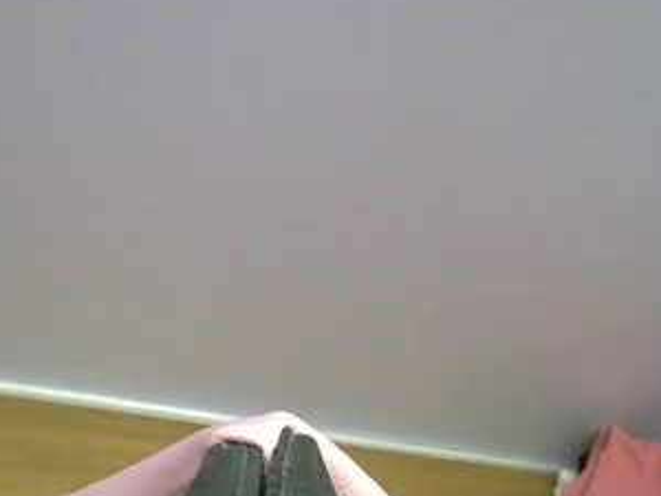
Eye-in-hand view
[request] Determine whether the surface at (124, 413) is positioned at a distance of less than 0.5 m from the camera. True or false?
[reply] False
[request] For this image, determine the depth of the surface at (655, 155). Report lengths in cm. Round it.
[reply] About 79 cm
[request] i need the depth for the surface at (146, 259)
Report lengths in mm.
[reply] About 751 mm
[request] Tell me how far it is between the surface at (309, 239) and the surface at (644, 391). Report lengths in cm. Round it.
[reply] About 50 cm
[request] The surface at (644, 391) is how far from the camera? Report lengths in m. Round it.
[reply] About 1.02 m
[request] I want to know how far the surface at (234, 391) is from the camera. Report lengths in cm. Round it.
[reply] About 88 cm
